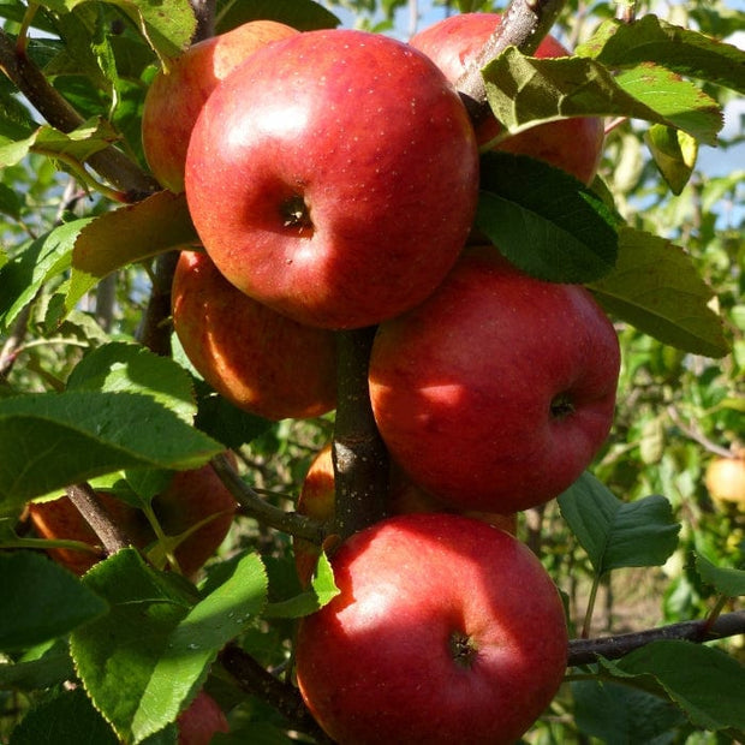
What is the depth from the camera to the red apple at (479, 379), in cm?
35.3
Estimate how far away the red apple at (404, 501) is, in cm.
40.3
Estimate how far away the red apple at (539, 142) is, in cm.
36.5
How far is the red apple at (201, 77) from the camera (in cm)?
36.6
